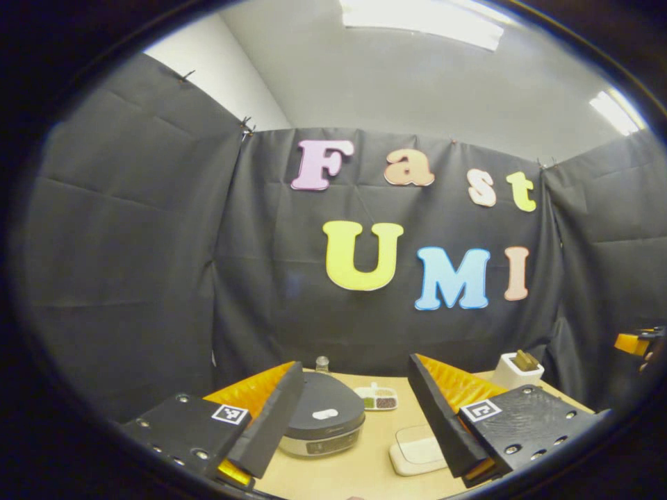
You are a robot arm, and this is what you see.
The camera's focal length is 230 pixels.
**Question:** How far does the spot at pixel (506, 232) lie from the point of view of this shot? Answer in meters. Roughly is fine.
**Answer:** 0.91

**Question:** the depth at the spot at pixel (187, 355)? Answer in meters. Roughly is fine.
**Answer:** 0.72

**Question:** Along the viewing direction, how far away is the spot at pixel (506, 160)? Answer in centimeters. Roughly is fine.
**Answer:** 96

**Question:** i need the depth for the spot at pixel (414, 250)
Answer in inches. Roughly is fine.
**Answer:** 38

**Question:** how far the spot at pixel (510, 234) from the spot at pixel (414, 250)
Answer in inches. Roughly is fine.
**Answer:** 22

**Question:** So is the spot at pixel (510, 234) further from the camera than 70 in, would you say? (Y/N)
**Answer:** N

